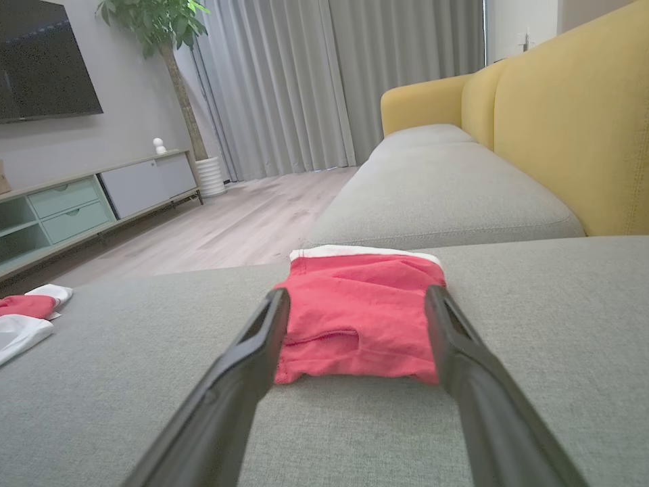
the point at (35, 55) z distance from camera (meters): 2.21
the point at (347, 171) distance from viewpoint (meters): 3.41
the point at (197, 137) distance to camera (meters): 3.39
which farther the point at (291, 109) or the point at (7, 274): point at (291, 109)
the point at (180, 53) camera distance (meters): 3.66
